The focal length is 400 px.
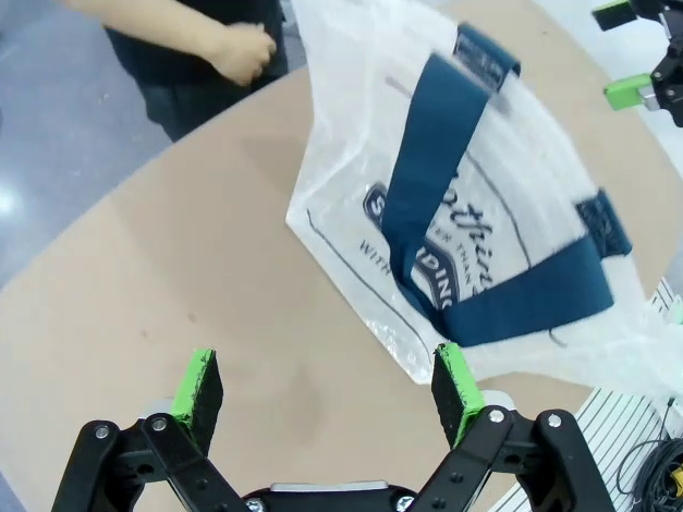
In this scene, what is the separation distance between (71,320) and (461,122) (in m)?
0.45

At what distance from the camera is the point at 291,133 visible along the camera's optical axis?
0.47 meters

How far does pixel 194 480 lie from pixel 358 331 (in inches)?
13.94

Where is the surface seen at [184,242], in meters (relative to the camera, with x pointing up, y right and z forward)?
(0.016, -0.176, 0.421)

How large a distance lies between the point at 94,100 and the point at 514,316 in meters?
1.63

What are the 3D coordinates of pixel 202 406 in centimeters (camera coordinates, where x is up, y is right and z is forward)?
(-4.8, -4.4, 11.4)

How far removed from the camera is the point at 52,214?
3.788ft

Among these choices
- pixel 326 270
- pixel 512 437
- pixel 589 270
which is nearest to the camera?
pixel 512 437

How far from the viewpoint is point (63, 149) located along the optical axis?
3.949 ft

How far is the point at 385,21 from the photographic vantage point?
0.21 meters

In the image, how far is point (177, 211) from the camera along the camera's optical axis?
1.402 feet

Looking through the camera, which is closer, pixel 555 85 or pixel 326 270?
pixel 326 270

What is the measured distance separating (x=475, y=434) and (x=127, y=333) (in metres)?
0.41

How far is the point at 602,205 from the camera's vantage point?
0.524 feet

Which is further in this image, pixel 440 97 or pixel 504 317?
pixel 504 317

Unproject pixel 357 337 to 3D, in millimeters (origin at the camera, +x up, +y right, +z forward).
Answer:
(-88, 18, 423)

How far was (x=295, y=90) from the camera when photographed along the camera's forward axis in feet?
1.58

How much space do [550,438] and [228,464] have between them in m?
0.38

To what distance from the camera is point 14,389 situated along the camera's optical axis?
1.151ft

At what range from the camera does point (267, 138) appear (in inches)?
18.13

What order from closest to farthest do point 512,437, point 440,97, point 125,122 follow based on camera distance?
point 512,437 → point 440,97 → point 125,122

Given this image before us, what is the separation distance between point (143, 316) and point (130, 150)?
109.5cm

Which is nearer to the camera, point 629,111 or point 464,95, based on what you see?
point 464,95
